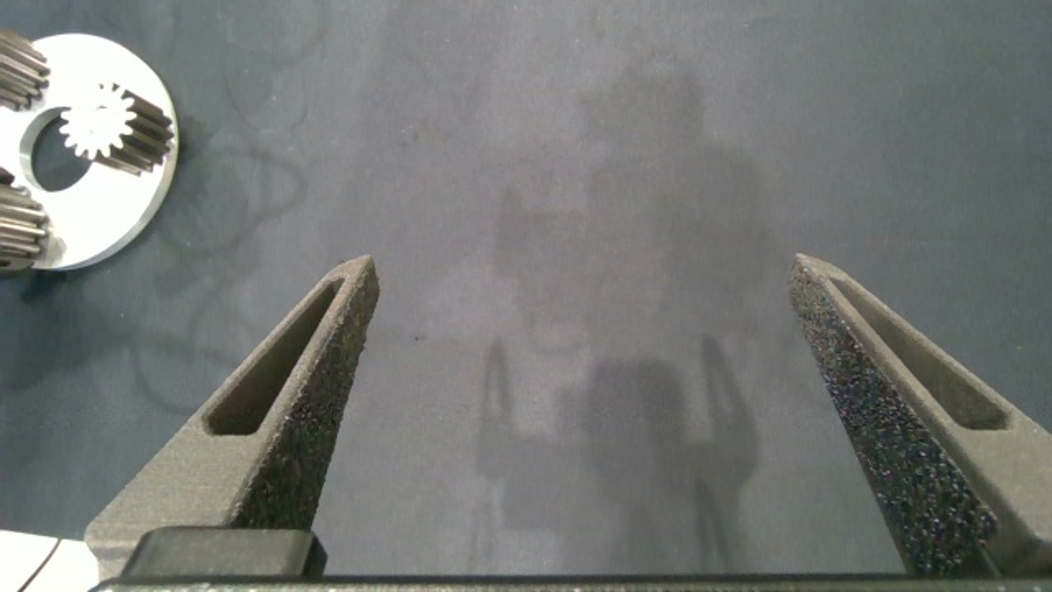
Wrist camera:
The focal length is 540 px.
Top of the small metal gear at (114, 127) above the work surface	0.038 m
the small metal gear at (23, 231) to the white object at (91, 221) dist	0.034 m
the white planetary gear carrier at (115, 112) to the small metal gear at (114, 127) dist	0.008 m
